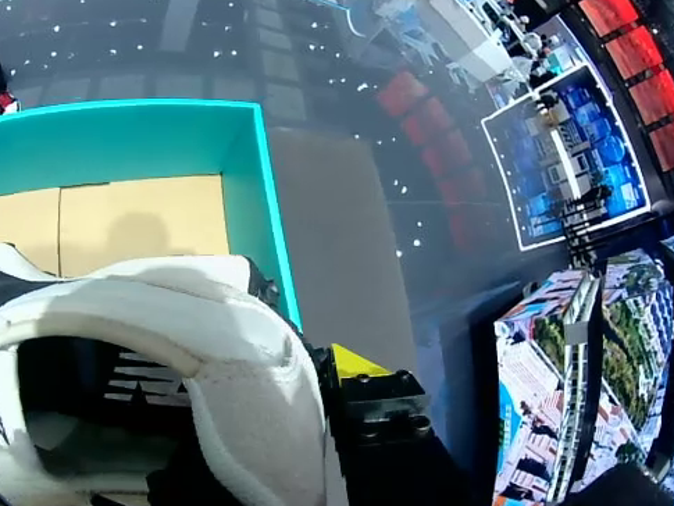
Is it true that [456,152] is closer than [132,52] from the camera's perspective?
No

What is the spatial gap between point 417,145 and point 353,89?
206mm

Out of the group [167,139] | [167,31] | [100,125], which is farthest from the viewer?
[167,31]

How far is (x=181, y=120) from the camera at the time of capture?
217mm

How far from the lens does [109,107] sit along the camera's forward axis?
163mm

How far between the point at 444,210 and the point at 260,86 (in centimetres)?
49.0

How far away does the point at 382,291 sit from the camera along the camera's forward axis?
0.465 meters

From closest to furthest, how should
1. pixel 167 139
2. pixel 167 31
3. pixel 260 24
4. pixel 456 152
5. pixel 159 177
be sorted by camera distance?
pixel 167 139, pixel 159 177, pixel 167 31, pixel 260 24, pixel 456 152

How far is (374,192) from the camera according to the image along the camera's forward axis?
0.504m

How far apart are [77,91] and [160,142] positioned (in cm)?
22.4

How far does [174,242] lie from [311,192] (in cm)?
21.2

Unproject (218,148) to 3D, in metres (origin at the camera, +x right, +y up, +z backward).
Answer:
(-0.125, 0.112, -0.283)

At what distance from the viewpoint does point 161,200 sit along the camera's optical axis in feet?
0.973

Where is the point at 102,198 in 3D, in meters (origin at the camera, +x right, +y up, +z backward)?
(-0.266, 0.061, -0.254)

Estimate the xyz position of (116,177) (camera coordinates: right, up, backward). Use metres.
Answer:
(-0.248, 0.085, -0.257)

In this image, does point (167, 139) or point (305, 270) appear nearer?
point (167, 139)

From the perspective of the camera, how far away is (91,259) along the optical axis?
0.780ft

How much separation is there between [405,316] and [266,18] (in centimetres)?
65.3

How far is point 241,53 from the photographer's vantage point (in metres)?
0.414

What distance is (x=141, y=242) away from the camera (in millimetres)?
276

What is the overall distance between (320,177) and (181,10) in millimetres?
435

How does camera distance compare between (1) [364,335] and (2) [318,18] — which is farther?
(2) [318,18]

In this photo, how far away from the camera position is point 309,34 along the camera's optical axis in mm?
528
